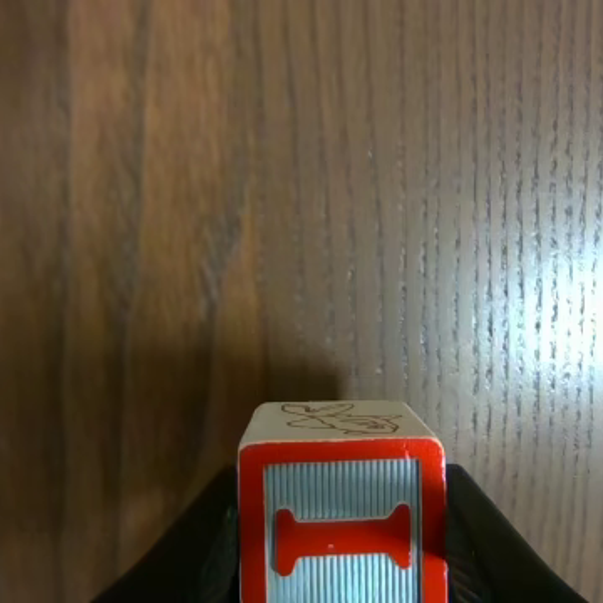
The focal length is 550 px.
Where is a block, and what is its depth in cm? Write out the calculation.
Position in the image: (340, 459)
Edge pixels: (238, 501), (444, 501)
Span in the image = 444 - 238 = 206 px
Actual span ≈ 2.9 cm
Distance from the camera = focal length · actual span / span in the image = 550 · 2.9 / 206 = 7.7 cm
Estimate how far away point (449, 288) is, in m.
0.121
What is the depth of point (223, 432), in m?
0.119
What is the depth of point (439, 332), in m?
0.122
